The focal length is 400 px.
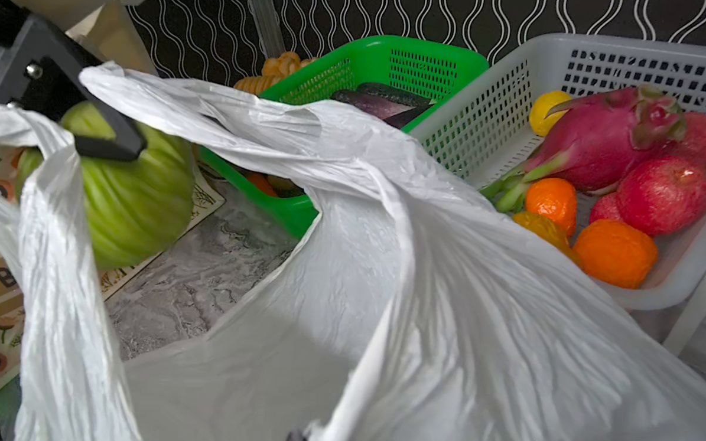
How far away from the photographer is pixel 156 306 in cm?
47.0

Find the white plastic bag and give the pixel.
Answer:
[468,342]

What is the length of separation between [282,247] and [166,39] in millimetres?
475

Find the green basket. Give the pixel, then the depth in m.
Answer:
(375,50), 0.679 m

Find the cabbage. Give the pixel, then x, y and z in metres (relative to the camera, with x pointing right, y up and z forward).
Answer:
(136, 202), at (-0.121, 0.009, 0.207)

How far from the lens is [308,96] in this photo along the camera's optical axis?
0.65 metres

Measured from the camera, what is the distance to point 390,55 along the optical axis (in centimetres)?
67.8

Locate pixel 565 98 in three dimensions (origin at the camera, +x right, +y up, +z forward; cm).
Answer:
(26.2, 14.3, 53.3)

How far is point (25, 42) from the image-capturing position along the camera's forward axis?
18.7 centimetres

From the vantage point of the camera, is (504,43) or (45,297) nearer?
(45,297)

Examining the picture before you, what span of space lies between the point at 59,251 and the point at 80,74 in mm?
103

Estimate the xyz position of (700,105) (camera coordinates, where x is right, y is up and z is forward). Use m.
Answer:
(0.370, 0.115, 0.475)

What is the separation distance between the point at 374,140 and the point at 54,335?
0.526 feet

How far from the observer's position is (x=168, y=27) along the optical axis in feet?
2.31

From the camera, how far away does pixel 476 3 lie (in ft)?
1.95

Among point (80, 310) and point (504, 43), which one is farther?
point (504, 43)

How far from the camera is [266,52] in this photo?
890mm

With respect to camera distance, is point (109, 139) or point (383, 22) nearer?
point (109, 139)

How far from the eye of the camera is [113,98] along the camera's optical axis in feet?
0.58

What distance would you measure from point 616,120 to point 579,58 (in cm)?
20.2
